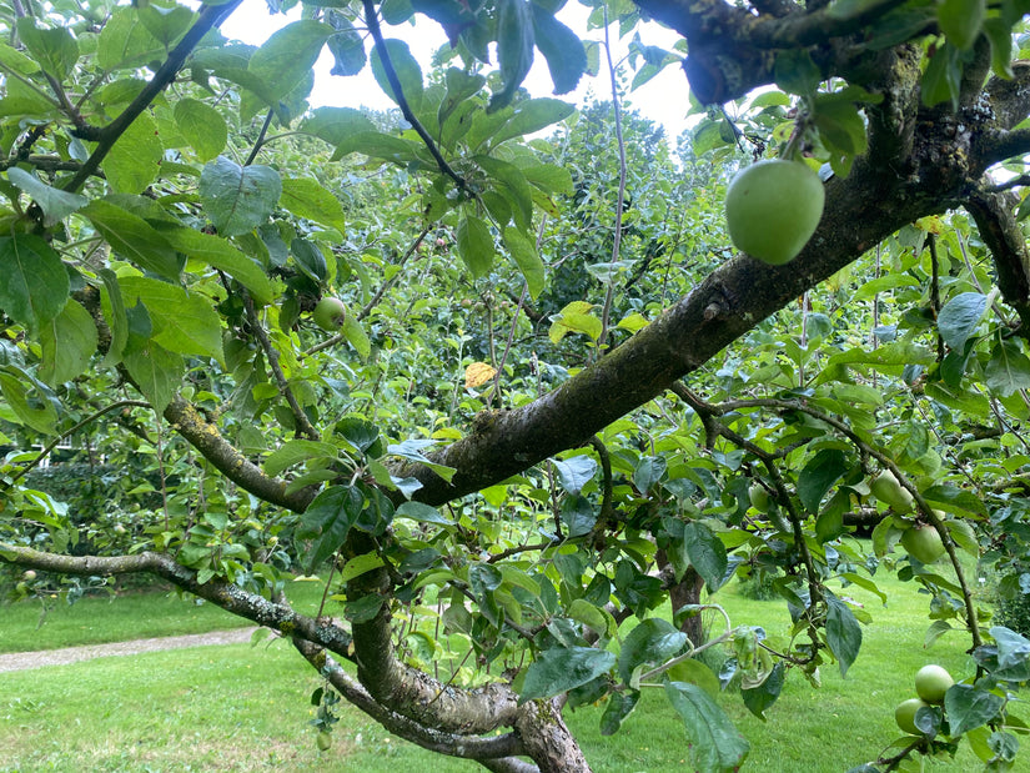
Can you tell me whether the twig at 619,194 or the green leaf at 224,260 is closer to the camera? the green leaf
How far from the camera would you say the green apple at 774,209 is? 18.3 in
Looking at the picture, what's the actual width of the green apple at 774,209? 2.3 in
